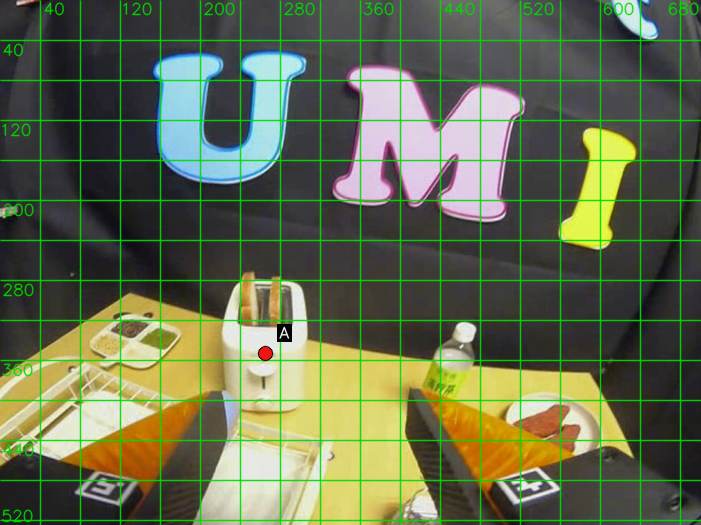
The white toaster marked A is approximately 112 millimeters in width.
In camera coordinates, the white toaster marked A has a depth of 463 millimeters.
